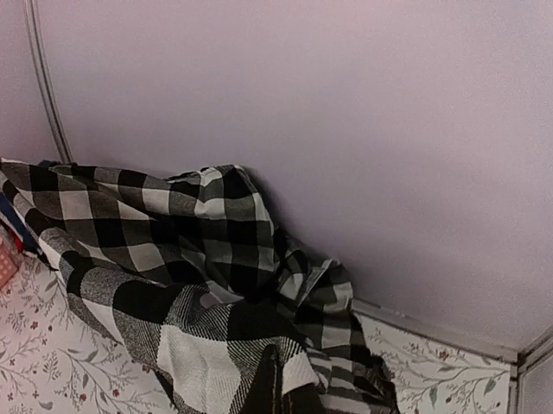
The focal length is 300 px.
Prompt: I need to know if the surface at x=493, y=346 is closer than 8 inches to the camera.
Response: no

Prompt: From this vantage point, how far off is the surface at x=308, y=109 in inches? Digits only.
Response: 12.7

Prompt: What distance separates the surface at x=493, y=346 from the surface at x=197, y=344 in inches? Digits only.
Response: 18.9

